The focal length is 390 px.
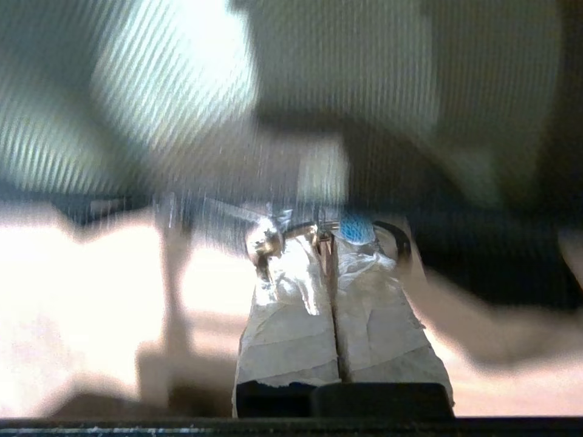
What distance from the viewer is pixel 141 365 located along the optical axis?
352 mm

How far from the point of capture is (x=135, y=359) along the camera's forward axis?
35.1cm

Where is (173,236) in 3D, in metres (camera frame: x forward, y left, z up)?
(0.294, 0.089, -0.013)

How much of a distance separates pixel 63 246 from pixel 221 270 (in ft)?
0.456

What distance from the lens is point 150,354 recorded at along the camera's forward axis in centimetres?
34.5

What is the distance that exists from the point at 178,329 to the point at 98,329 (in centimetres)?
8.2

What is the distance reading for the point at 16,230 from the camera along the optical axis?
1.083ft

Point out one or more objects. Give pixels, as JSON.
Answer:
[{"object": "small metal zip pull ring", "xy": [297, 230]}]

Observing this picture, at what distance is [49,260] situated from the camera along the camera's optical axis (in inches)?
12.92

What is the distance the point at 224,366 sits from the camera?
1.088 ft

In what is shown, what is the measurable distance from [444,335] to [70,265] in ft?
0.979

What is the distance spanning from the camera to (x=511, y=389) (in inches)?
11.01

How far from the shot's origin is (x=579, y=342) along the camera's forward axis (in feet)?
0.833

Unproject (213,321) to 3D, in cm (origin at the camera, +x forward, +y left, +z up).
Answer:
(31.4, 6.3, -8.3)

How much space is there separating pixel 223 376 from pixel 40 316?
7.13 inches

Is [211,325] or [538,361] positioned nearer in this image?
[538,361]

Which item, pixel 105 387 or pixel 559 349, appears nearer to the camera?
pixel 559 349
